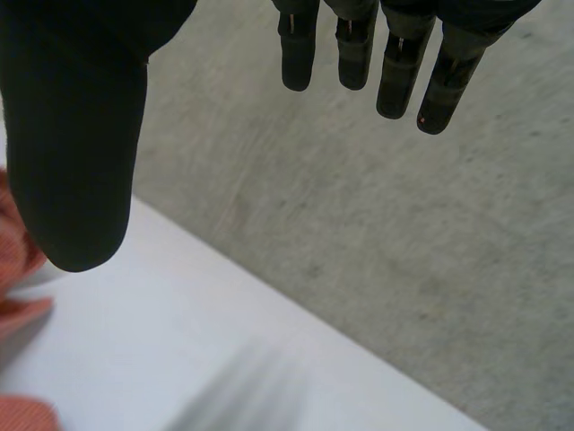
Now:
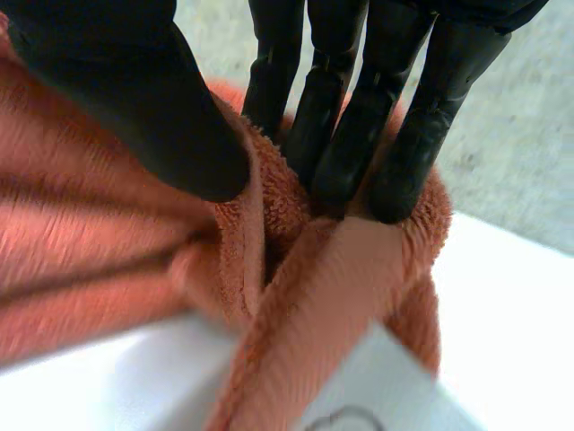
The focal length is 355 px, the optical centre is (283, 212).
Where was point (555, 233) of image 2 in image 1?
[364, 333]
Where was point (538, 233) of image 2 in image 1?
[353, 332]
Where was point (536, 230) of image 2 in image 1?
[353, 329]
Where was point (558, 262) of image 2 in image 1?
[359, 357]
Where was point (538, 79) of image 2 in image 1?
[362, 223]
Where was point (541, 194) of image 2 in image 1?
[357, 304]
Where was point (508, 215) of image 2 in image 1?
[336, 316]
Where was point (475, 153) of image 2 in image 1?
[319, 265]
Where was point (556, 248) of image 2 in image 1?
[364, 344]
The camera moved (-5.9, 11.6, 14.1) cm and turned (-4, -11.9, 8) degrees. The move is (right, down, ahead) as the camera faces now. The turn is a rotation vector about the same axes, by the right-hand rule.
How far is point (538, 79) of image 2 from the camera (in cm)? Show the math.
Same point in image 1: (362, 223)
Lens distortion: small
With the camera's turn undone = (362, 223) rotated by (4, 11.9, -8) degrees = (443, 181)
Disparity in y = 181 − 79 = 102 px
Pixels from centre = 181 − 212 = -31 px
Depth = (focal length × move down − pixels from centre × move ahead) ÷ disparity = (355 × 11.6 − (-31) × 14.1) ÷ 102 = (4118 − (-437.1)) ÷ 102 = 4555.1 ÷ 102 = 44.7 cm
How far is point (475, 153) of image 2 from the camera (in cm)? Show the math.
Same point in image 1: (319, 265)
Lens distortion: small
With the camera's turn undone = (319, 265) rotated by (4, 11.9, -8) degrees = (401, 231)
Disparity in y = 231 − 153 = 78 px
Pixels from centre = 231 − 212 = 19 px
Depth = (focal length × move down − pixels from centre × move ahead) ÷ disparity = (355 × 11.6 − 19 × 14.1) ÷ 78 = (4118 − 267.9) ÷ 78 = 3850.1 ÷ 78 = 49.4 cm
